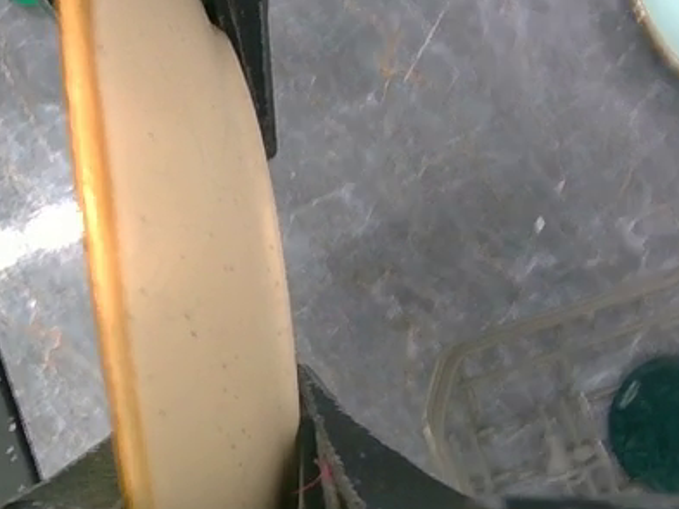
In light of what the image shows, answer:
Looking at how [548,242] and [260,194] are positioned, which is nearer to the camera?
[260,194]

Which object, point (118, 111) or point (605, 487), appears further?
point (605, 487)

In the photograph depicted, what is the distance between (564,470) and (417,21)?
0.959ft

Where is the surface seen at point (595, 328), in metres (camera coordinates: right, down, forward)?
(0.154, 0.046, 0.432)

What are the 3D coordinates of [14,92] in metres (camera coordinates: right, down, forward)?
(-0.216, -0.109, 0.430)

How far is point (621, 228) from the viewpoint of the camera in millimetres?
438

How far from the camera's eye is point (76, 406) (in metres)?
0.413

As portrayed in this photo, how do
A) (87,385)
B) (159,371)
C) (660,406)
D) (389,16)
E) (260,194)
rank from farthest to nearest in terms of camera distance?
(389,16), (87,385), (660,406), (260,194), (159,371)

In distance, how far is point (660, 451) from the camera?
1.194 feet

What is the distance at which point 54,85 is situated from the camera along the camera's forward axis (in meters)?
0.431

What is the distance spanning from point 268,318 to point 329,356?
328 millimetres

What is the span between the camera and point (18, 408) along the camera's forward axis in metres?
0.415

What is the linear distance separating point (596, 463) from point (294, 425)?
0.363 m

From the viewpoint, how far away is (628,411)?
40.2cm

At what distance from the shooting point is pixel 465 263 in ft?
1.418

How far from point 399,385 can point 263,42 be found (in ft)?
1.054

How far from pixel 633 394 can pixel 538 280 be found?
0.084m

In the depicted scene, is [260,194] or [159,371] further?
[260,194]

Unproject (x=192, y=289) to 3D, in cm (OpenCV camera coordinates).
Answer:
(-1.7, 0.4, 7.9)

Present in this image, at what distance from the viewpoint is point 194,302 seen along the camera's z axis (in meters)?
0.078

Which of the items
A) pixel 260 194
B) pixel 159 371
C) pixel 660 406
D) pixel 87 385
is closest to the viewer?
pixel 159 371

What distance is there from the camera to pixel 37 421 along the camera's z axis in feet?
1.349

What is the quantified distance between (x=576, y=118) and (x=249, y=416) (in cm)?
40.2
